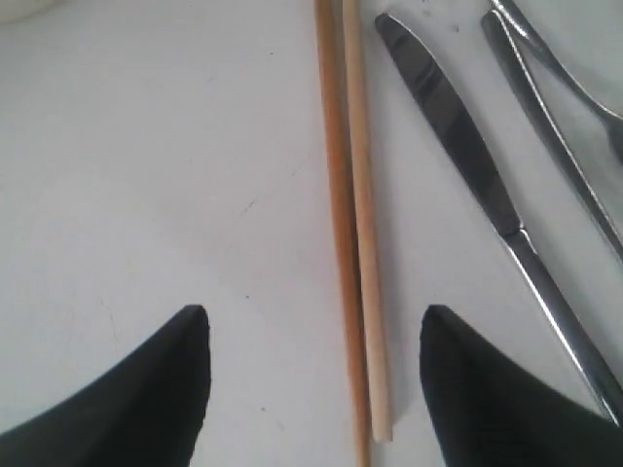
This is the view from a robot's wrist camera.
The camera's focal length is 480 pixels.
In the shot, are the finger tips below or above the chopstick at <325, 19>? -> below
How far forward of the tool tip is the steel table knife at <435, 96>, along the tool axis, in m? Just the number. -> 0.102
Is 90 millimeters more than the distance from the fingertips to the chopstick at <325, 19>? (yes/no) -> no
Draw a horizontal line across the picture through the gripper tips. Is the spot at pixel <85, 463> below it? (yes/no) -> yes
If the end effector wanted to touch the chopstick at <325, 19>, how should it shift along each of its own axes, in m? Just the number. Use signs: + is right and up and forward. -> (0.005, 0.076, 0.116)
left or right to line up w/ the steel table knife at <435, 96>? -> right
